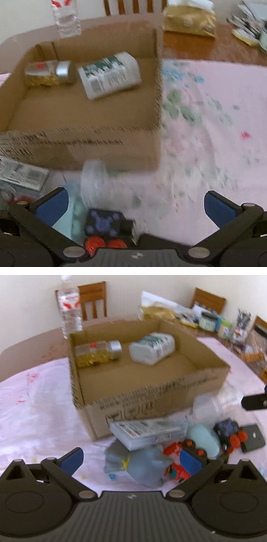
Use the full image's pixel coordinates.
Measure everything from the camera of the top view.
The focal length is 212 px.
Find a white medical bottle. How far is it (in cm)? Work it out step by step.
Location: (109, 77)
Opposite edges: (82, 84), (138, 65)
Size in the image = sqrt((138 - 82)^2 + (84 - 65)^2) = 59 px
Real size ≈ 8.4 cm
Distance from the camera = focal length * real size / size in the image = 212 * 8.4 / 59 = 30.2 cm
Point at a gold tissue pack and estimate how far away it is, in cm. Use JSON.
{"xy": [189, 21], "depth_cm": 43.7}
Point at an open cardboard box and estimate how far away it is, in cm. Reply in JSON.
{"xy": [64, 143], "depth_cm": 21.3}
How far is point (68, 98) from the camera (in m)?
0.330
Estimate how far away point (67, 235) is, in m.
0.196
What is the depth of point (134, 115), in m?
0.290
